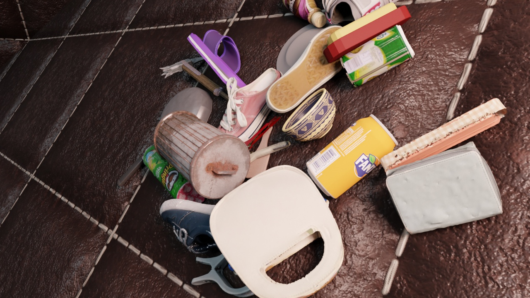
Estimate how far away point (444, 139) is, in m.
0.550
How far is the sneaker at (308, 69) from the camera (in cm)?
80.4
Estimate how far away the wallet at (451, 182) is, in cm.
53.0
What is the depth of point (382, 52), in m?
0.684
